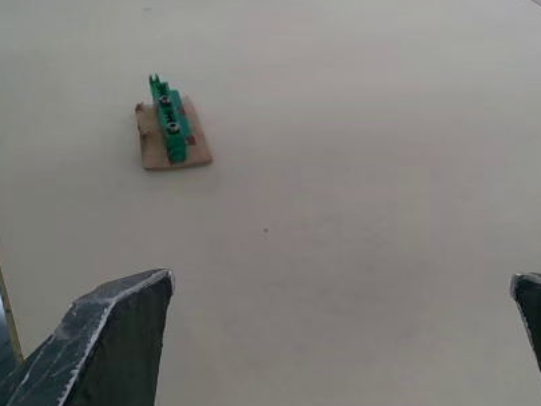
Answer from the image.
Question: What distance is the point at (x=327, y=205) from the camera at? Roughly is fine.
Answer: The depth is 0.21 meters.

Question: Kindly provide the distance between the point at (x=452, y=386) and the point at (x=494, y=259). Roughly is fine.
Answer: Around 0.06 meters.

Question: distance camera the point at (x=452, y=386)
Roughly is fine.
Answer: The point at (x=452, y=386) sits about 0.15 meters away.

